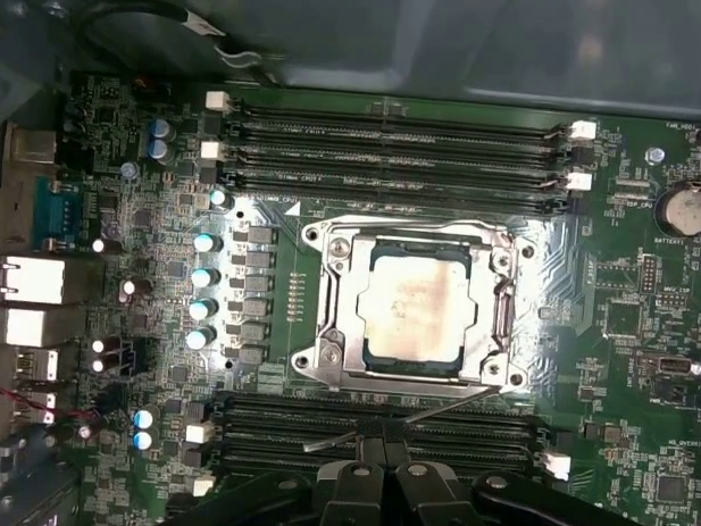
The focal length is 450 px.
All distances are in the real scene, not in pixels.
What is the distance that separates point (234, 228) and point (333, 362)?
0.07 m

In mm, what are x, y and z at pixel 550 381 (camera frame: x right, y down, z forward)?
(89, 53, 198)

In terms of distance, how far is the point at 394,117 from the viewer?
0.638ft

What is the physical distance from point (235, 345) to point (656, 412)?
0.19 meters

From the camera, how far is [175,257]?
0.20m

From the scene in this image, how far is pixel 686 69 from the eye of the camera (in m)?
0.16

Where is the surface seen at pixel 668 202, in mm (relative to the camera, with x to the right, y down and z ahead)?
(137, -26, 191)

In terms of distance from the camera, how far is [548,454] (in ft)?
0.60

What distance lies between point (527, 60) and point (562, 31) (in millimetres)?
21

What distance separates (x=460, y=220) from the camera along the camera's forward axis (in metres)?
0.20

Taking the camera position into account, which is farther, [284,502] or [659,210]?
[659,210]

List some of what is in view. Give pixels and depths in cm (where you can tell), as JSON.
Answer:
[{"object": "thin wire lever", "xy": [447, 407]}, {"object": "cpu", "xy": [419, 311], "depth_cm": 19.1}]

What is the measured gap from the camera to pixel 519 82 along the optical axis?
17.8cm

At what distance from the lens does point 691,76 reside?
0.525 ft

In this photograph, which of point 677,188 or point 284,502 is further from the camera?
point 677,188

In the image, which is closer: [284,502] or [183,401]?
[284,502]

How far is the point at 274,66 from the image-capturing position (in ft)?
0.62

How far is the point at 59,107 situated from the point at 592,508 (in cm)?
24.1
